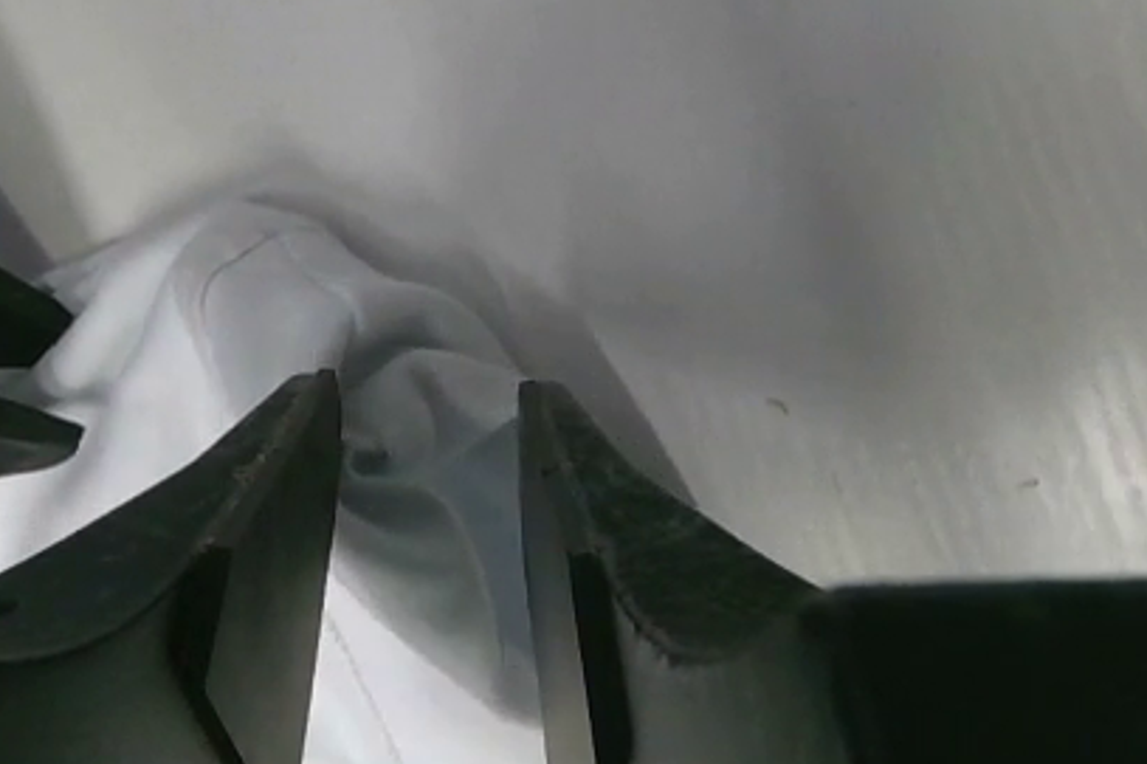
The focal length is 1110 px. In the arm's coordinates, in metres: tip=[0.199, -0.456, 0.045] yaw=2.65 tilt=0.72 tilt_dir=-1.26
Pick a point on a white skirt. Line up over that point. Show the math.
White skirt: at (232, 303)
Spot straight below the gripper: (521, 322)
Gap right in the image ~ -0.046 m
Gap up in the image ~ -0.002 m
Image right, in the arm's axes = (cos(yaw), sin(yaw)) = (cos(2.65), sin(2.65)) = (-0.882, 0.472)
Image up, in the arm's axes = (-sin(yaw), cos(yaw)) = (-0.472, -0.882)
Move = gap right * image right + gap up * image up = -0.046 * (-0.882, 0.472) + (-0.002) * (-0.472, -0.882) = (0.042, -0.020) m
New position = tip + move = (0.199, -0.456) + (0.042, -0.020) = (0.241, -0.476) m
Length of the move = sqrt(0.042**2 + (-0.020)**2) = 0.047 m
Lined up to begin with (within 0.02 m)? 0.047 >= 0.02, so no
